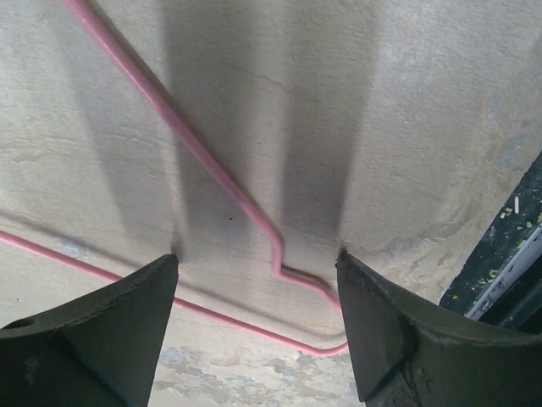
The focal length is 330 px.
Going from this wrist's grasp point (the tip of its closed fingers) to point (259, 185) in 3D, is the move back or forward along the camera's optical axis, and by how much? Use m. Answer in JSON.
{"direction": "back", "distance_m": 0.024}

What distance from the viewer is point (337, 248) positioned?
5.75 inches

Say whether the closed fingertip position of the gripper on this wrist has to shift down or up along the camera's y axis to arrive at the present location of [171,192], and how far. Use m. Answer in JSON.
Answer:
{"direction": "up", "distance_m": 0.030}

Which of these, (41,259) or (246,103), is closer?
(246,103)

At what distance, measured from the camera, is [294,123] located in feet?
0.35

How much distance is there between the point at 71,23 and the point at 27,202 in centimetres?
7.9

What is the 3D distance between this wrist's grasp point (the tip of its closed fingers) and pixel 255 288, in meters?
0.03

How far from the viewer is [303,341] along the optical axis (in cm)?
20.1

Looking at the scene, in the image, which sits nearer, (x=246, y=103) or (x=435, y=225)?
(x=246, y=103)

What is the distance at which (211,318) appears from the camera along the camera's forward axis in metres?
0.19

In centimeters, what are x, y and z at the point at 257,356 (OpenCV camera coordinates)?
(-1.2, 9.9, 21.6)

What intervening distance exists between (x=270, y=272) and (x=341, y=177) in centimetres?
6.2

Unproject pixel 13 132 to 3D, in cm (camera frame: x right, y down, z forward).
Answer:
(-9.0, -2.5, 11.2)

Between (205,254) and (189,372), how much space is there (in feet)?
0.43

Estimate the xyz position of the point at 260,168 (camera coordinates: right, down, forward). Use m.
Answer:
(-0.005, -0.014, 0.119)

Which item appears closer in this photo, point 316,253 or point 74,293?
point 316,253

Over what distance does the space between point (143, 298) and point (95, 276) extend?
7.4cm

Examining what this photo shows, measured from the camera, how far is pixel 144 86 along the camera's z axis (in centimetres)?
10.0

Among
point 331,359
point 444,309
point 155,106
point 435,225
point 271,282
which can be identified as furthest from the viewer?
point 331,359

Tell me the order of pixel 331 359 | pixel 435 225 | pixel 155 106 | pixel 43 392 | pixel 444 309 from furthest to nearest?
pixel 331 359 → pixel 435 225 → pixel 155 106 → pixel 444 309 → pixel 43 392

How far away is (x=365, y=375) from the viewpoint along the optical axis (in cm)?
10.6

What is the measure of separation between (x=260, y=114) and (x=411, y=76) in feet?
0.15

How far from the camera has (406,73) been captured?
0.317ft

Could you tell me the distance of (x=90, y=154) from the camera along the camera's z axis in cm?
11.7

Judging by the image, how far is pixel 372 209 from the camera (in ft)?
0.43

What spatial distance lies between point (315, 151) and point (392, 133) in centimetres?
2.6

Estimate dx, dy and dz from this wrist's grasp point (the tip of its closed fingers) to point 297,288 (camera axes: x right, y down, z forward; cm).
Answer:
(1.9, 1.7, 1.8)
